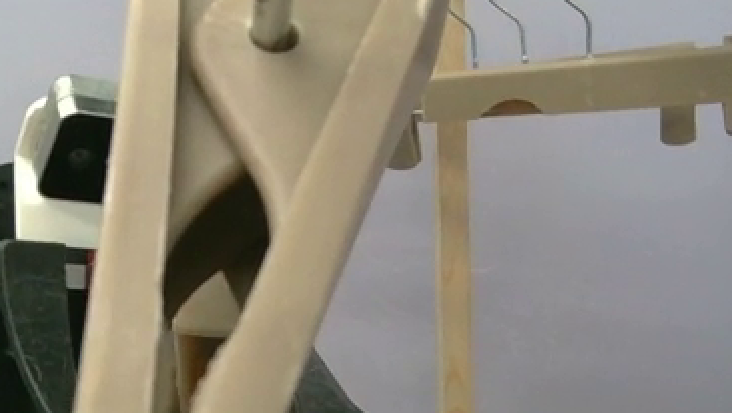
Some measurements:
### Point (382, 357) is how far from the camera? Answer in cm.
82.0

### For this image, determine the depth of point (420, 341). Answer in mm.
826

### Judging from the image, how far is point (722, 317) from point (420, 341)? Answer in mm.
301

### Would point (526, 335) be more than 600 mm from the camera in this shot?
yes

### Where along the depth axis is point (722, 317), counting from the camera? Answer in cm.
88.9

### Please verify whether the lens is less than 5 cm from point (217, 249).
no

